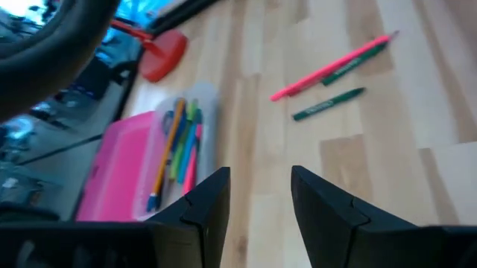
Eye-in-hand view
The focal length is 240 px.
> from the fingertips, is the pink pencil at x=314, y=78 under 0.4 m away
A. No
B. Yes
B. Yes
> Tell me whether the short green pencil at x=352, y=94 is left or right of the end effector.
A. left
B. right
B. right
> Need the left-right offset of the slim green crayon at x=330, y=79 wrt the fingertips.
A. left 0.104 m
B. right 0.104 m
B. right 0.104 m
